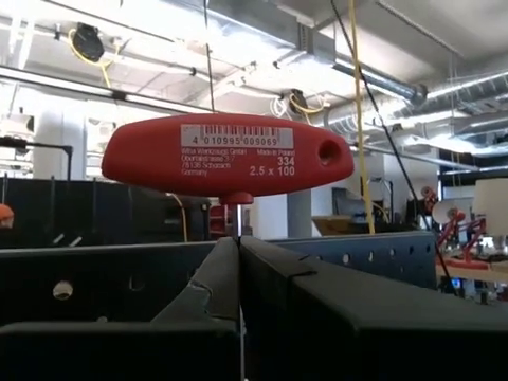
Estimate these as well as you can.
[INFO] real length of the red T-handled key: 8cm
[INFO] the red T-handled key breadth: 3cm
